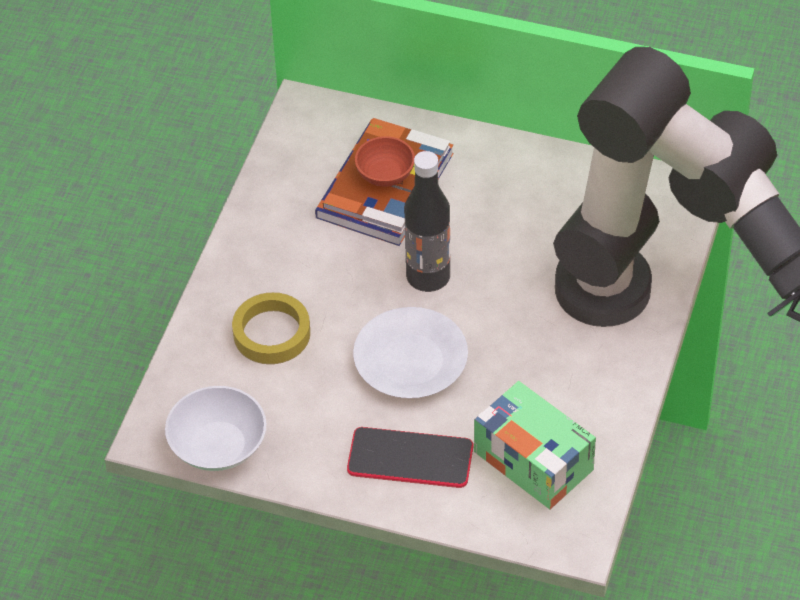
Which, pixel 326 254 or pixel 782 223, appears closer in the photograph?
pixel 782 223

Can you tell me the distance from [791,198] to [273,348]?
1.292 m

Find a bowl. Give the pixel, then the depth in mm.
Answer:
(384, 161), 3460 mm

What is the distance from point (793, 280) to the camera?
3119 mm

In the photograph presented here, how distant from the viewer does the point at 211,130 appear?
14.323 feet

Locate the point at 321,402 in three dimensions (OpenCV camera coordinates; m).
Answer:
(-0.102, 0.133, 3.248)

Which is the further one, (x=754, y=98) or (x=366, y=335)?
(x=754, y=98)

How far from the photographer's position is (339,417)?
3.233 meters

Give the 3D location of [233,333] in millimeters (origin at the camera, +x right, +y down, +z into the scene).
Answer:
(-219, 44, 3296)

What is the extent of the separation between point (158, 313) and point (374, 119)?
0.751 meters

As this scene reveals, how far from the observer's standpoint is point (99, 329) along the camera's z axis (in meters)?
4.096

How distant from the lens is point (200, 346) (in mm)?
3310

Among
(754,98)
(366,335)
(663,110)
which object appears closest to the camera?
(663,110)

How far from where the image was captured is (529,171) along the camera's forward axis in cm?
349.0

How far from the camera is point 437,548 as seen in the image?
10.234 feet

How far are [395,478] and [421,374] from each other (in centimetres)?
16.9

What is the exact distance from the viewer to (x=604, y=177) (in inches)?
122.81

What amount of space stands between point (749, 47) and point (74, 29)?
1.211m
